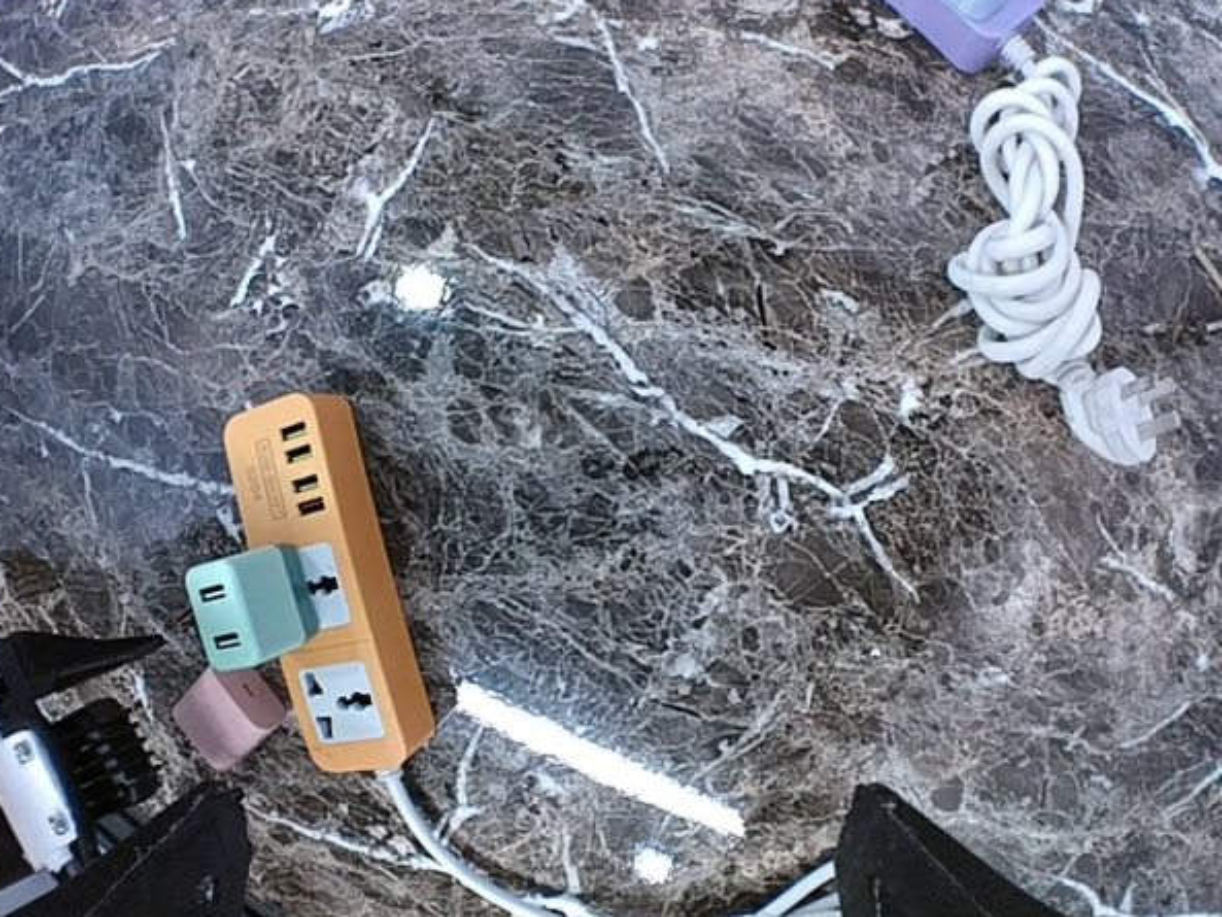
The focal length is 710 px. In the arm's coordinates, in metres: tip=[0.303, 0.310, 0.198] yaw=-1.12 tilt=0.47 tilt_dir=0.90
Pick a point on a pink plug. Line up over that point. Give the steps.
Pink plug: pixel (229, 711)
Where the gripper would land: (648, 594)
Offset right in the picture ≈ -0.185 m
Offset up in the picture ≈ -0.061 m
Picture right, in the arm's axes = (cos(yaw), sin(yaw)) = (cos(-1.12), sin(-1.12)) = (0.436, -0.900)
Picture up, in the arm's axes = (-sin(yaw), cos(yaw)) = (0.900, 0.436)
Move = offset right × picture right + offset up × picture up = -0.185 × (0.436, -0.900) + (-0.061) × (0.900, 0.436) = (-0.136, 0.140) m
Target = tip + move = (0.303, 0.310) + (-0.136, 0.140) = (0.167, 0.450) m
Length of the move = √((-0.136)² + 0.140²) = 0.195 m
Already lined up (within 0.02 m)? 0.195 ≥ 0.02, so no
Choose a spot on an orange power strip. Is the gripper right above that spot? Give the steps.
Orange power strip: pixel (295, 448)
Where the gripper would land: (648, 594)
Offset right in the picture ≈ -0.137 m
Offset up in the picture ≈ 0.059 m
Picture right, in the arm's axes = (cos(yaw), sin(yaw)) = (cos(-1.12), sin(-1.12)) = (0.436, -0.900)
Picture up, in the arm's axes = (-sin(yaw), cos(yaw)) = (0.900, 0.436)
Move = offset right × picture right + offset up × picture up = -0.137 × (0.436, -0.900) + 0.059 × (0.900, 0.436) = (-0.007, 0.149) m
Target = tip + move = (0.303, 0.310) + (-0.007, 0.149) = (0.296, 0.459) m
Length of the move = √((-0.007)² + 0.149²) = 0.149 m
Lined up (within 0.02 m)? 0.149 ≥ 0.02, so no
